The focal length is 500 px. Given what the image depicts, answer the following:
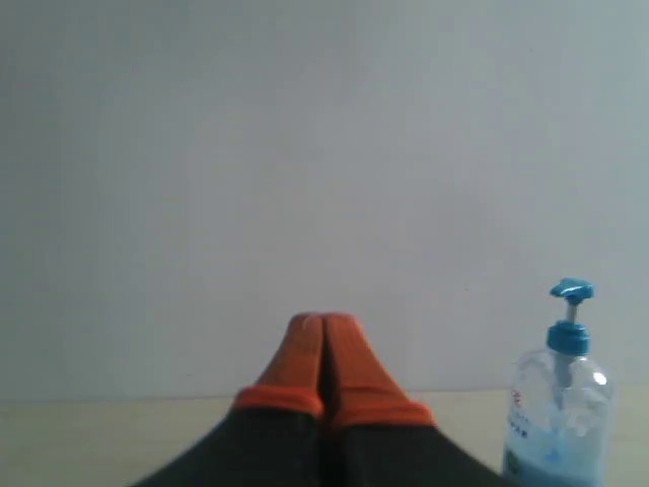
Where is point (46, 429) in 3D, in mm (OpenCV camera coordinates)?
(-330, 249, 601)

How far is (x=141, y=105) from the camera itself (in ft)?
1.99

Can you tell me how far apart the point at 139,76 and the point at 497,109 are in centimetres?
46.9

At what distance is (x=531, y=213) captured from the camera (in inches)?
29.06

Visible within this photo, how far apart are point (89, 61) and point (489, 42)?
19.79 inches

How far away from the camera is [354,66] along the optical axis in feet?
2.11

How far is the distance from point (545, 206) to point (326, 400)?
0.72 metres

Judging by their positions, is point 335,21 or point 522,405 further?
point 335,21

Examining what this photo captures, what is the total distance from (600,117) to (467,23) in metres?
0.24

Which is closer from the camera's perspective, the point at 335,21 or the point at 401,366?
the point at 335,21

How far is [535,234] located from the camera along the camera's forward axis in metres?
0.75

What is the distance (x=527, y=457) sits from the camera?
1.494ft

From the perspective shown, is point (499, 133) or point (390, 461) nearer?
point (390, 461)

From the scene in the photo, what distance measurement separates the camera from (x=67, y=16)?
57.2 centimetres

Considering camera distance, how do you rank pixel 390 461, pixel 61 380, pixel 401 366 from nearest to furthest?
pixel 390 461 < pixel 61 380 < pixel 401 366

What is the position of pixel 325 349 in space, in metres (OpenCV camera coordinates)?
(0.000, 0.025, 0.099)

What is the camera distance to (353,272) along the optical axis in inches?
27.67

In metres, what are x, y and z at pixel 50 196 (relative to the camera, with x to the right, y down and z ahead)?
(-0.328, -0.030, 0.607)

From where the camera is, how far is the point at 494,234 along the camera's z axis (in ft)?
2.41

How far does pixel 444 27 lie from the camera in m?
0.66

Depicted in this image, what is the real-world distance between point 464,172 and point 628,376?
1.503 ft

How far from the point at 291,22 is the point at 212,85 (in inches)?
4.91

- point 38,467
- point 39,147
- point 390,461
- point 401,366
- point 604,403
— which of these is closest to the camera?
point 390,461
